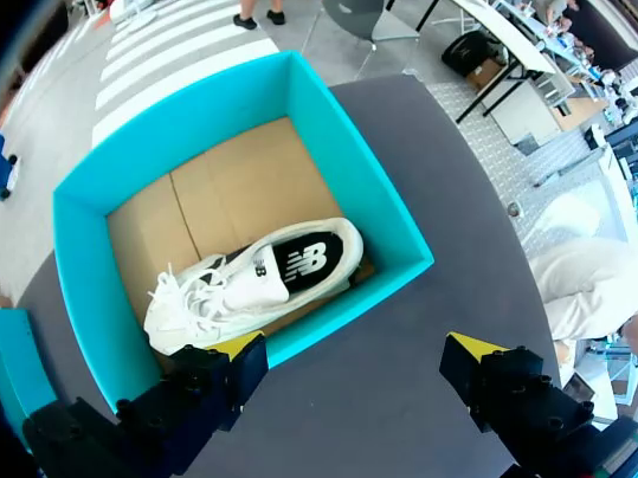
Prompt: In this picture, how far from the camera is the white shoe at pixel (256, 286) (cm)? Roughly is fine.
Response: I'd estimate 22 cm.

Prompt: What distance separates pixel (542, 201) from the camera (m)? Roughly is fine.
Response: Pixel (542, 201) sits about 1.40 m away.

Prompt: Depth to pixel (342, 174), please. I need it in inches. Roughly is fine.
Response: It's 12 in away.

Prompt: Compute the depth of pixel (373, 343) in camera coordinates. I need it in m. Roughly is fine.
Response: Around 0.32 m.

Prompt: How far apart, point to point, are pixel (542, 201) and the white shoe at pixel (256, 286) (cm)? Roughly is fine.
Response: It comes to 222 cm.

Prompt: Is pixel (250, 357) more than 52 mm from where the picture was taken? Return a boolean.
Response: true

